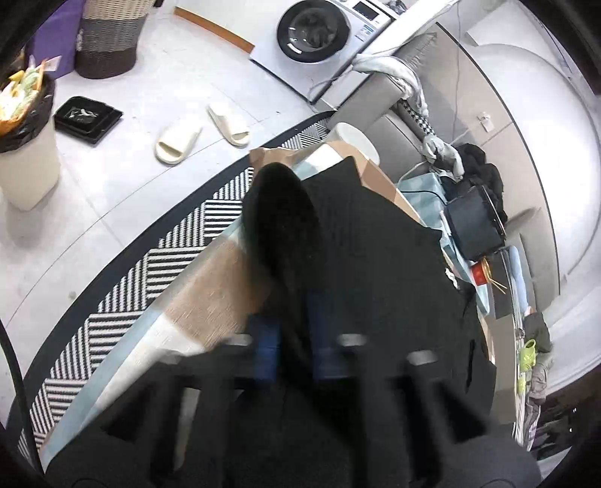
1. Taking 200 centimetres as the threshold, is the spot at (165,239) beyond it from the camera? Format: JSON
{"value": false}
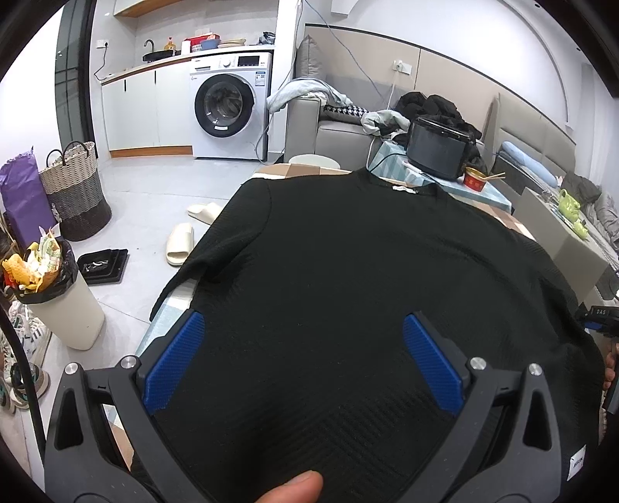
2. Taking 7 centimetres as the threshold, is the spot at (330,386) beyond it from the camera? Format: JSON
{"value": true}
